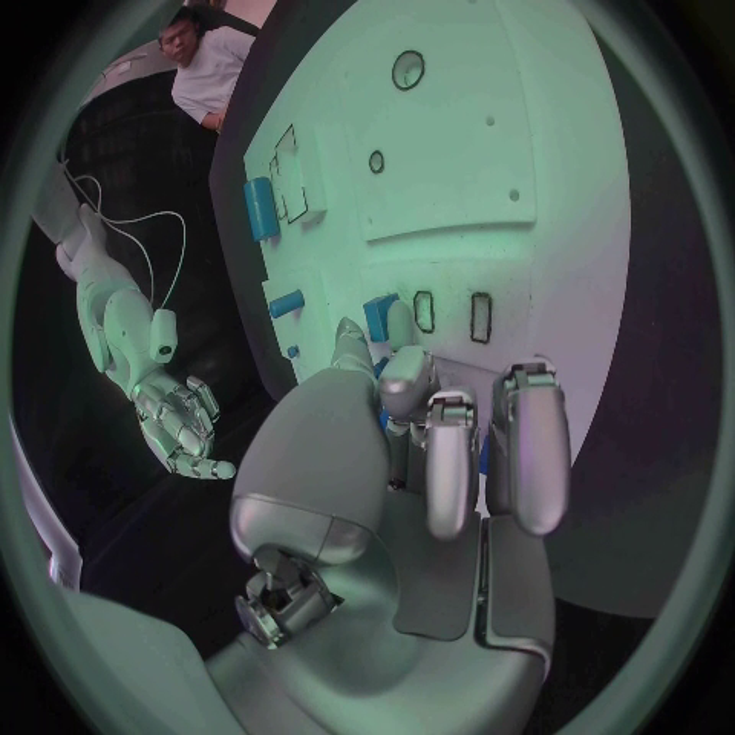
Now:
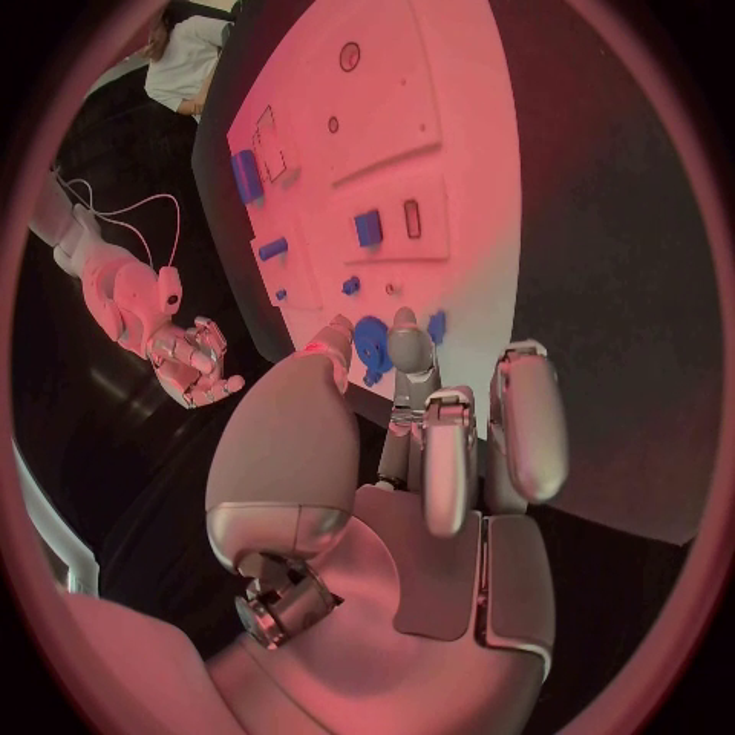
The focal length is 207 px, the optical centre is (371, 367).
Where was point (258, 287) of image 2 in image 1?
[268, 330]
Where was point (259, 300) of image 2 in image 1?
[269, 347]
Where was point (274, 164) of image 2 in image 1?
[294, 201]
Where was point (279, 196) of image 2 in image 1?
[297, 240]
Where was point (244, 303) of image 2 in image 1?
[252, 341]
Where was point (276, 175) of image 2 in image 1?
[295, 215]
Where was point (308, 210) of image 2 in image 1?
[333, 266]
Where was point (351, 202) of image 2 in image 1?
[393, 272]
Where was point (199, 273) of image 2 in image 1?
[211, 293]
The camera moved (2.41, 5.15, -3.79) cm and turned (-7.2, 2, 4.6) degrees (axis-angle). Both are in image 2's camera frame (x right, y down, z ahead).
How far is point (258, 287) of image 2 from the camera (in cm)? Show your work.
In image 1: (268, 330)
Lens distortion: too large to triangulate
Depth ≈ 39.3 cm
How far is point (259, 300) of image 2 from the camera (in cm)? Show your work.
In image 1: (269, 347)
Lens distortion: too large to triangulate
Depth ≈ 41.9 cm
